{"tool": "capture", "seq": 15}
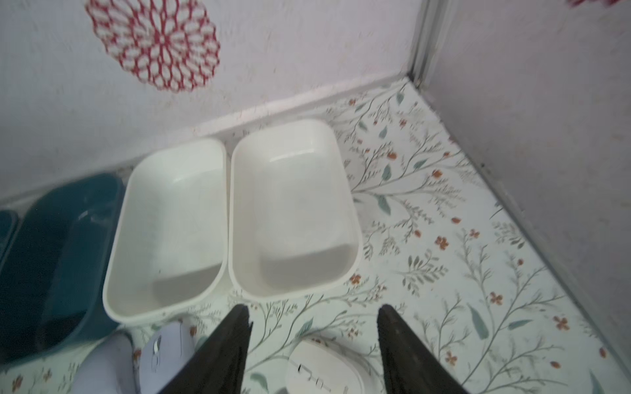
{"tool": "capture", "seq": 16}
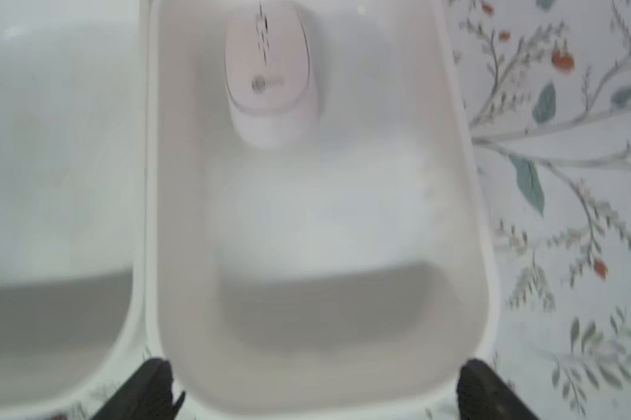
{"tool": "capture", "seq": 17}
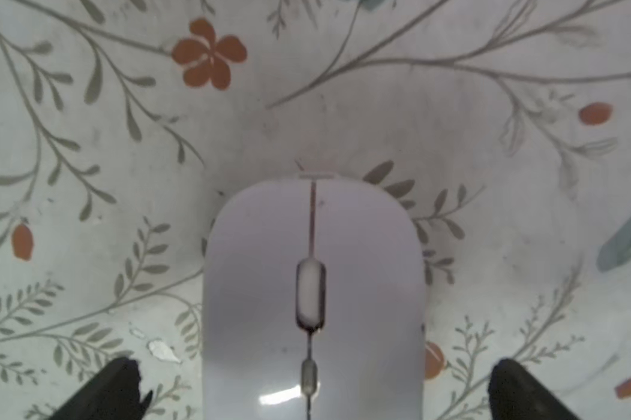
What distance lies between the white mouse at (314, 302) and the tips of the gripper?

1.9 cm

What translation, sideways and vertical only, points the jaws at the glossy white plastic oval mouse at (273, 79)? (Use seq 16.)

left by 2.8 cm / up by 1.6 cm

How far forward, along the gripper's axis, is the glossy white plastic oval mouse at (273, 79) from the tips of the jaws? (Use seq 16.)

18.2 cm

